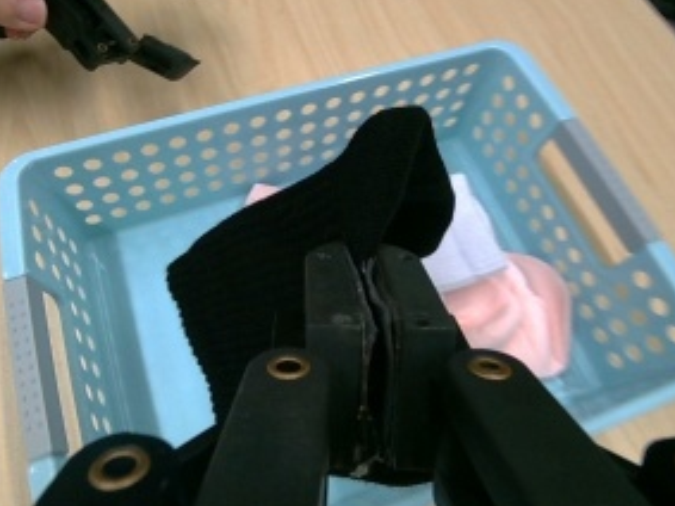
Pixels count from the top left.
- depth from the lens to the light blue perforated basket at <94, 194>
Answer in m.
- 0.280 m
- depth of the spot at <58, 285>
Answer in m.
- 0.251 m
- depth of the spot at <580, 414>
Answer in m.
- 0.240 m
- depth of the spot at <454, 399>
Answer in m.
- 0.070 m
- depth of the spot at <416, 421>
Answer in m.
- 0.081 m
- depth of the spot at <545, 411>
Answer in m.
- 0.064 m
